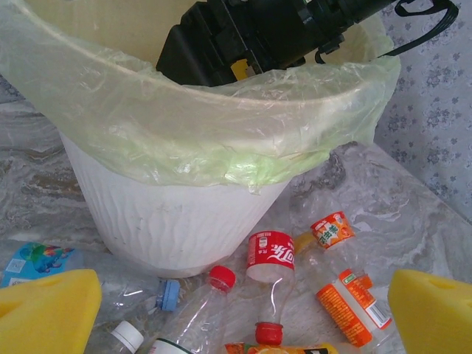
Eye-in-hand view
distance from fingertips to the red-labelled bottle located at (271,258) - 27 centimetres
